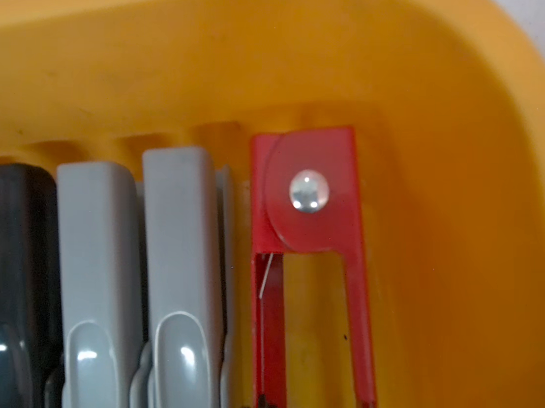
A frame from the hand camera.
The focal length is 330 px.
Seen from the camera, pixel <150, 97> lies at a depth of 10.1 centimeters.
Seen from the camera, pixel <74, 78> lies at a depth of 9.1 centimeters.
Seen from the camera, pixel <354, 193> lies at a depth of 9.7 centimeters.
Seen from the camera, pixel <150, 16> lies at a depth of 7.8 centimeters.
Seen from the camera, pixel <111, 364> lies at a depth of 10.6 centimeters.
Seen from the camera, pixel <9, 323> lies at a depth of 10.9 centimeters.
